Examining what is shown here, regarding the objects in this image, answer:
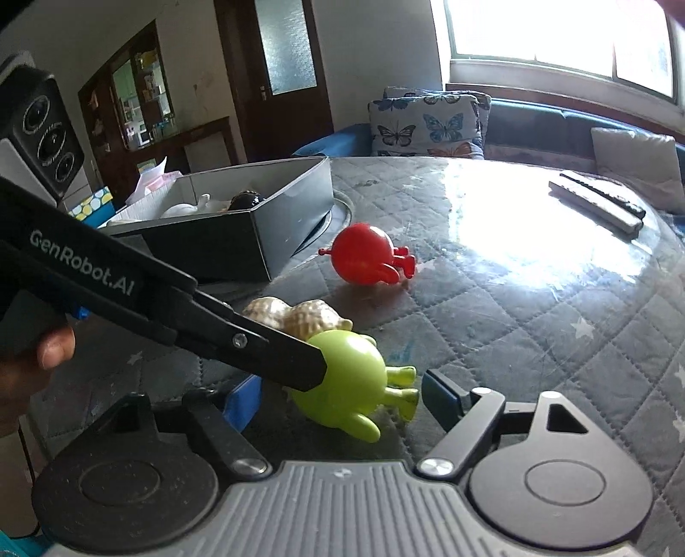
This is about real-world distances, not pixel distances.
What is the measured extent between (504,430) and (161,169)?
725 mm

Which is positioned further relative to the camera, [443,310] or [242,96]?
[242,96]

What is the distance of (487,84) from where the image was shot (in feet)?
5.762

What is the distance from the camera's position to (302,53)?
6.439 ft

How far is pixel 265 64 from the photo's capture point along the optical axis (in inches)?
81.23

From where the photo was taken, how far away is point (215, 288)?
0.962 ft

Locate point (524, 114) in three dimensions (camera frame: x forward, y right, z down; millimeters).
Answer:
(1303, 982, -983)

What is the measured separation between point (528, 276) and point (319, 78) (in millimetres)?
2140

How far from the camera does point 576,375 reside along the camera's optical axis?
0.154 meters

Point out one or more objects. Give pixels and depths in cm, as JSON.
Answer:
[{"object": "green toy", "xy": [351, 369], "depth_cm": 12.9}, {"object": "peanut toy", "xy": [300, 317], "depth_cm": 18.1}, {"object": "tabletop", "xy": [513, 321], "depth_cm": 20.1}]

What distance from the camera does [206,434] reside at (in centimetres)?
6.5

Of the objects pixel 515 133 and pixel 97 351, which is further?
pixel 515 133

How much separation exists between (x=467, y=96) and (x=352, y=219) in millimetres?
1411

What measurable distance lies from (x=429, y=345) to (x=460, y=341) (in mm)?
21

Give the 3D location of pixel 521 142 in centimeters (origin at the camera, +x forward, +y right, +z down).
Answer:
(139.7, 97.8, -84.4)

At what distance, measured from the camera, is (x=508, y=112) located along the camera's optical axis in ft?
4.386

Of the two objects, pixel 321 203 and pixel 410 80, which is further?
pixel 410 80

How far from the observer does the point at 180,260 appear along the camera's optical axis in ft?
0.971
